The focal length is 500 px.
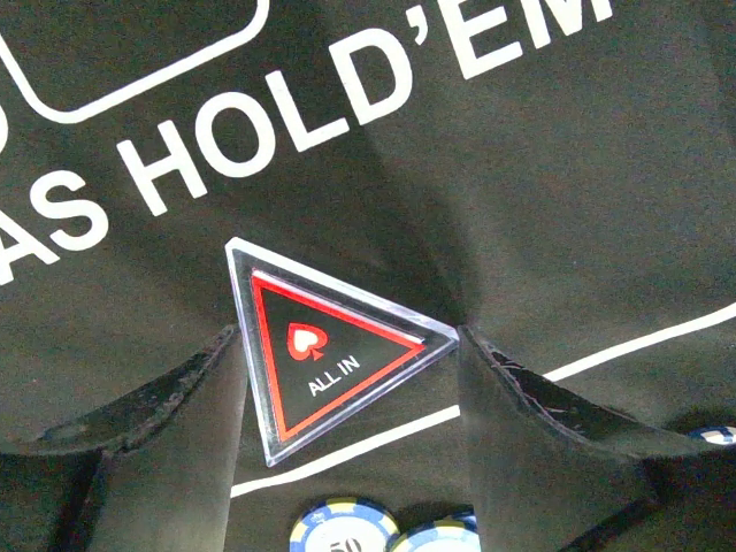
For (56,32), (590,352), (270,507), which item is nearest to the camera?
(270,507)

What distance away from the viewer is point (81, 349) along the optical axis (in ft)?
0.498

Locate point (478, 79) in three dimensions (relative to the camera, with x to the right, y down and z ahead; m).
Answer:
(0.030, -0.053, 0.132)

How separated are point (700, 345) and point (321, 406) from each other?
0.401 ft

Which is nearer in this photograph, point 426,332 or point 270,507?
point 270,507

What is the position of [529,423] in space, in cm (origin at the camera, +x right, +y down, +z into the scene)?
(2.5, 2.3, 7.6)

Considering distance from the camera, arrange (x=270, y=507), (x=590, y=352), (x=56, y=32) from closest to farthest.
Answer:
(x=270, y=507), (x=56, y=32), (x=590, y=352)

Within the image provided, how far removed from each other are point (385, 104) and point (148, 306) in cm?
9.1

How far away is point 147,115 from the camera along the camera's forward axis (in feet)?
0.436

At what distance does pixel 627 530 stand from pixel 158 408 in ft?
0.242

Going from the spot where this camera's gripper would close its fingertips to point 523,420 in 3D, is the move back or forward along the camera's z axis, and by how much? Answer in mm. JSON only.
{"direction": "back", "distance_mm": 70}

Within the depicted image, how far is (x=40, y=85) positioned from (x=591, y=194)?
0.507ft

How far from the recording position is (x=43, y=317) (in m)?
0.149

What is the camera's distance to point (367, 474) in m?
0.167

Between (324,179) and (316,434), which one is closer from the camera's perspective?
(324,179)

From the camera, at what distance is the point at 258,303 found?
0.147 metres

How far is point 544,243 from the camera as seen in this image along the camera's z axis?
0.479 feet

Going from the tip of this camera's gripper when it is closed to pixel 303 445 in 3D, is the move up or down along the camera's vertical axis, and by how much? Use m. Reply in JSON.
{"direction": "down", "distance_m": 0.038}

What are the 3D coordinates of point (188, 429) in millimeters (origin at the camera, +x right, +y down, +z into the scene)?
(-27, 23, 75)

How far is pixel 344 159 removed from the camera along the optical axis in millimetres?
138

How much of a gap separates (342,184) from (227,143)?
0.033m

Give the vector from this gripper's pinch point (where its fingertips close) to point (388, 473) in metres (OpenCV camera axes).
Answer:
(0.011, 0.049, 0.018)

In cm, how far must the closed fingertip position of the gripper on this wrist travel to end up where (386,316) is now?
1.1

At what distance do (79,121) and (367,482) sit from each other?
0.142m

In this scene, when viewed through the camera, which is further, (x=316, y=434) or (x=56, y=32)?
(x=316, y=434)

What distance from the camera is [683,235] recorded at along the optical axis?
14.6cm

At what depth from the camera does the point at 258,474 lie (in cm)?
9.4
